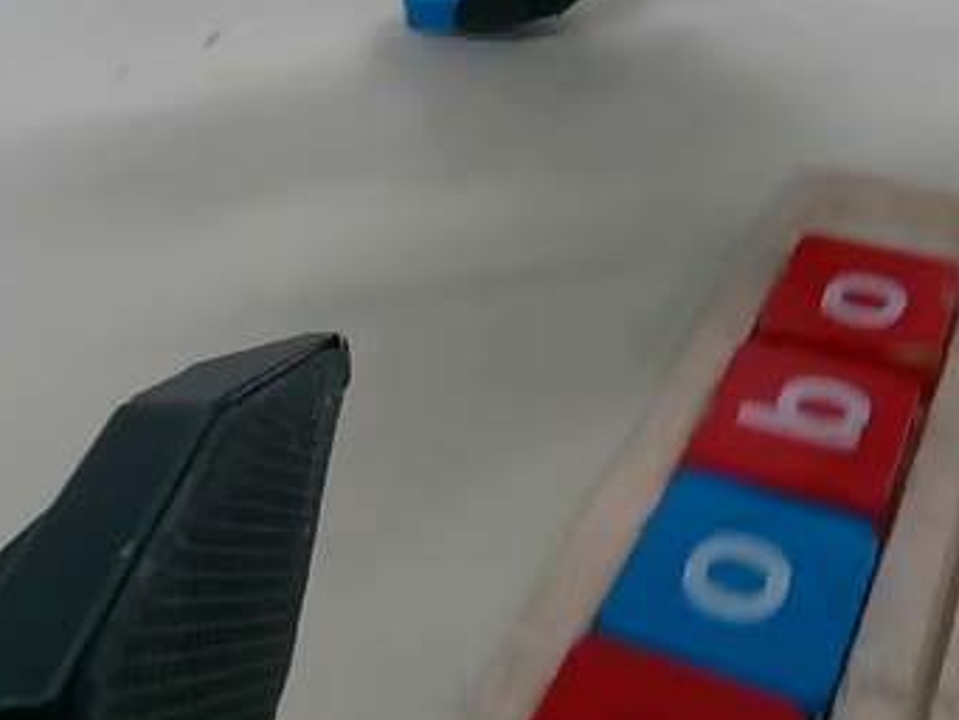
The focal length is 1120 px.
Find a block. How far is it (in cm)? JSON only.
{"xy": [743, 580], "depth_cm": 14.2}
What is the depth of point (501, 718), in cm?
13.0
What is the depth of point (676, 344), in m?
0.198
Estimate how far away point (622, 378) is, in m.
0.191
